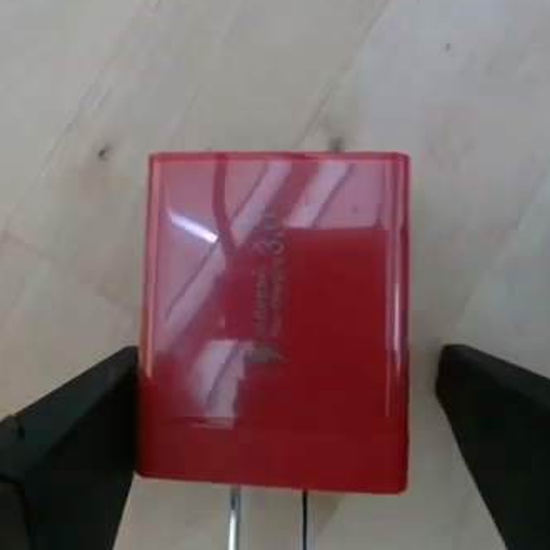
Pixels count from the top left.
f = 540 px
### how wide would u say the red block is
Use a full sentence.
A grasp on the red block requires a jaw opening of about 4 centimetres.

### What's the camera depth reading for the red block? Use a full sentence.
The red block appears at a camera distance of 9 centimetres.

